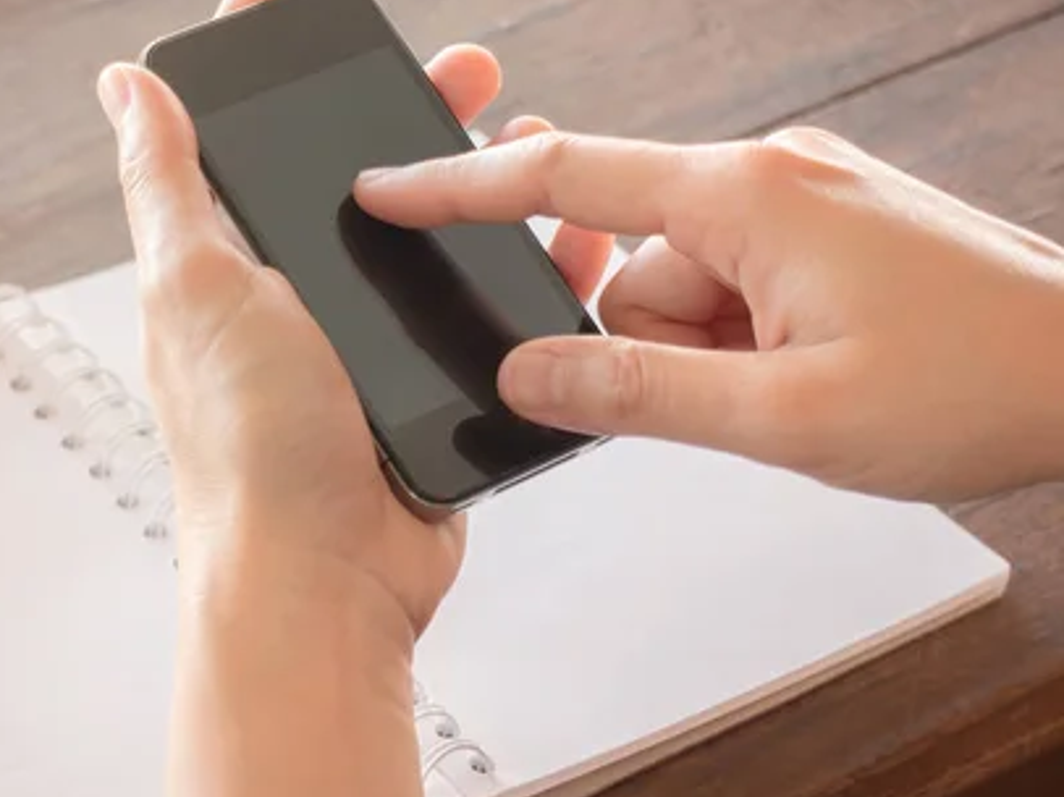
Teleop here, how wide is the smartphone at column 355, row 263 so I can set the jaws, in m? approx. 0.049 m
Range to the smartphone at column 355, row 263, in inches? approx. 25.7 in
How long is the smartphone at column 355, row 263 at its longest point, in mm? approx. 119 mm
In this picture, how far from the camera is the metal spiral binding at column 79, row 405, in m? approx. 0.719 m
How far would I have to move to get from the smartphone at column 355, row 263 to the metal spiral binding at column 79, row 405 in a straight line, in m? approx. 0.097 m
